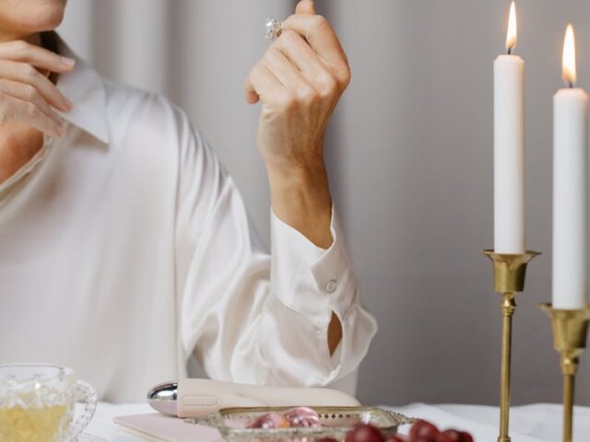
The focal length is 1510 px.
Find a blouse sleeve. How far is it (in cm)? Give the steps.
Position in the image: (258, 286)
Endpoints: (181, 133), (330, 382)
Size in the image = √((330 − 181)² + (382 − 133)²) = 290 px
Physical size ≈ 28.9 cm
Depth = focal length × physical size ÷ size in the image = 1510 × 28.9 ÷ 290 = 150.5 cm
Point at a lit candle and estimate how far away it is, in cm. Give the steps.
Position in the image: (569, 185)
Endpoints: (569, 25), (569, 307)
Size in the image = 307 − 25 = 282 px
Physical size ≈ 16.9 cm
Depth = focal length × physical size ÷ size in the image = 1510 × 16.9 ÷ 282 = 90.5 cm
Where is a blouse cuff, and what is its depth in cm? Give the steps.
Position in the image: (311, 272)
Endpoints: (271, 211), (345, 317)
Size in the image = √((345 − 271)² + (317 − 211)²) = 129 px
Physical size ≈ 11.9 cm
Depth = focal length × physical size ÷ size in the image = 1510 × 11.9 ÷ 129 = 139.3 cm
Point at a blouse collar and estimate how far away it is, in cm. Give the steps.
Position in the image: (84, 96)
Endpoints: (58, 36), (105, 143)
Size in the image = √((105 − 58)² + (143 − 36)²) = 117 px
Physical size ≈ 12.0 cm
Depth = focal length × physical size ÷ size in the image = 1510 × 12.0 ÷ 117 = 154.9 cm
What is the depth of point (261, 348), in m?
1.46
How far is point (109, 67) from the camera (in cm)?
157.6
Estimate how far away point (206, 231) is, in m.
1.55
